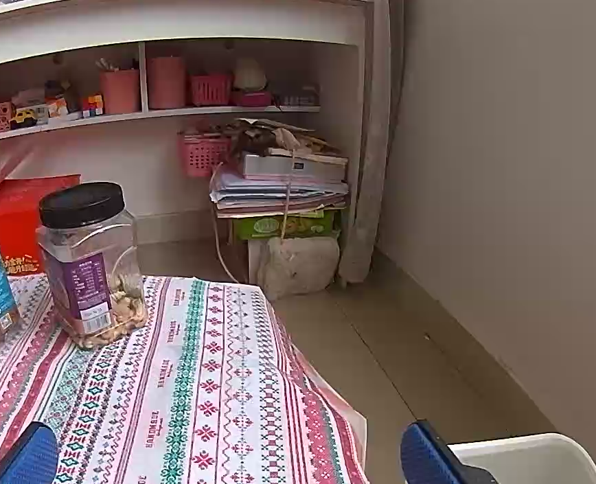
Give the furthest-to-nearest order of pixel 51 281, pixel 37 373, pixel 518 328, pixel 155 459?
1. pixel 518 328
2. pixel 51 281
3. pixel 37 373
4. pixel 155 459

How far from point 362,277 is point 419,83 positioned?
0.51m

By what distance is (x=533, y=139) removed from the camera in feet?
2.11

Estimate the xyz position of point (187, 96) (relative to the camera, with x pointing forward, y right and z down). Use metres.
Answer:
(1.116, -0.295, -0.418)

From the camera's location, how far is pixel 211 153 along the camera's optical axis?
3.702 ft

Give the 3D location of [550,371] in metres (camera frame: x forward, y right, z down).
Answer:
(0.608, 0.442, 0.196)

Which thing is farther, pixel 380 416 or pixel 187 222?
pixel 187 222

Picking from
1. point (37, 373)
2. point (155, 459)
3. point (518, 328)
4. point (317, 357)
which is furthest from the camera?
point (317, 357)

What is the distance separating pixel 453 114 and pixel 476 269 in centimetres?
32.6

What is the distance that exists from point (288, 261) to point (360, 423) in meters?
0.57

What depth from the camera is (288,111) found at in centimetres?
113.8

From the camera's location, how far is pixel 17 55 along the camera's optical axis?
66.9cm

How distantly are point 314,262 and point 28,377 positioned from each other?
758 millimetres

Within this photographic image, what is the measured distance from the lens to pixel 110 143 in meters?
1.18

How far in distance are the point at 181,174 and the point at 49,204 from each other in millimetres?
938

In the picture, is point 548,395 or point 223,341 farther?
point 548,395

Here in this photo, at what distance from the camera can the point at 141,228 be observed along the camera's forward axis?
130.6cm

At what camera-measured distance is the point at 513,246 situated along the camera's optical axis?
2.319ft

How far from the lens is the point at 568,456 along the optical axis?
0.33 metres

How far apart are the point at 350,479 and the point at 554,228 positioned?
546 mm

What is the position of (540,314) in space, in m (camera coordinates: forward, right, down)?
(0.645, 0.427, 0.107)

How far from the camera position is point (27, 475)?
7.3 cm

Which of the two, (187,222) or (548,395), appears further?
(187,222)
